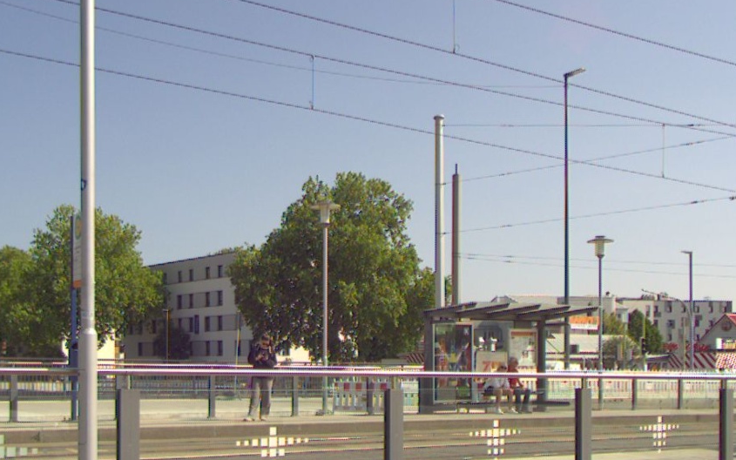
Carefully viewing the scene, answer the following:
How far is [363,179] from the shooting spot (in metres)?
81.1

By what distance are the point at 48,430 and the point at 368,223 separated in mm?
64253

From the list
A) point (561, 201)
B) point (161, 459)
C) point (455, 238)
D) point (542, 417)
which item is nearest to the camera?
point (161, 459)

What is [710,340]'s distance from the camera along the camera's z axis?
81774 millimetres

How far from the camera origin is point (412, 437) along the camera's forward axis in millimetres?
13244

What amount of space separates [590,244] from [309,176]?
56.9 meters

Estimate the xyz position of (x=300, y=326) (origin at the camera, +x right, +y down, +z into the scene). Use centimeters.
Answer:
(-624, 850, 7911)

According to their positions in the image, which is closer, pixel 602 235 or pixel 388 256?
pixel 602 235

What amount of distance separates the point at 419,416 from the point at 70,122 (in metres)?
13.2

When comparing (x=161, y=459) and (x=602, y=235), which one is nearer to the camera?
(x=161, y=459)

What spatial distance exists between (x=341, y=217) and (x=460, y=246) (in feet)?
112

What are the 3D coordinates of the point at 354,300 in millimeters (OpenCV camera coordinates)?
(-1245, 5672, 73035)

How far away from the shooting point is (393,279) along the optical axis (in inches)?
2960

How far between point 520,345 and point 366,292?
5130 cm

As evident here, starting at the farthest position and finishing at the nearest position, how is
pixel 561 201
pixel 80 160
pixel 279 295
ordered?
pixel 279 295
pixel 561 201
pixel 80 160

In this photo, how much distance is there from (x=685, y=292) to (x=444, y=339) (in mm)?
41249

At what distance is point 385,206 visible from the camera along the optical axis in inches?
3208

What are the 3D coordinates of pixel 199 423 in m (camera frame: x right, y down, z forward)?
(-2.82, 3.09, 13.89)

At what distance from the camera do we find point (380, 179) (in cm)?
8158

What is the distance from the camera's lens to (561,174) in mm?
34966

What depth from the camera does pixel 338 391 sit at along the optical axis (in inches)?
1040

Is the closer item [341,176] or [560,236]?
[560,236]

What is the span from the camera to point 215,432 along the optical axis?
13.5m
